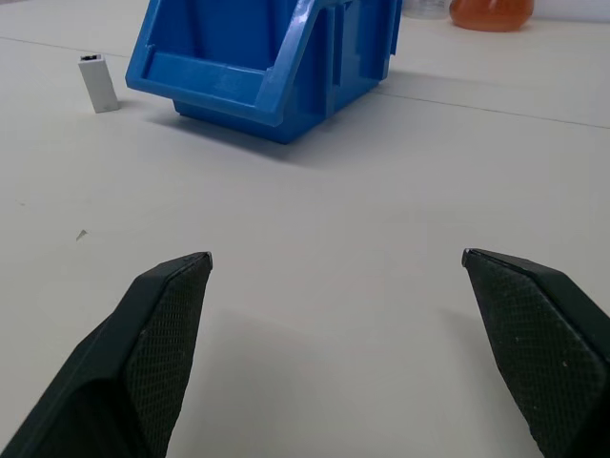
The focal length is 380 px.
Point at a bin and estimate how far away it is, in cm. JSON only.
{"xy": [254, 86], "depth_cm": 19.6}
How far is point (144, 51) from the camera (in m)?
0.23
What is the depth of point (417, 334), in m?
0.11
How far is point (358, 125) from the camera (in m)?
0.25
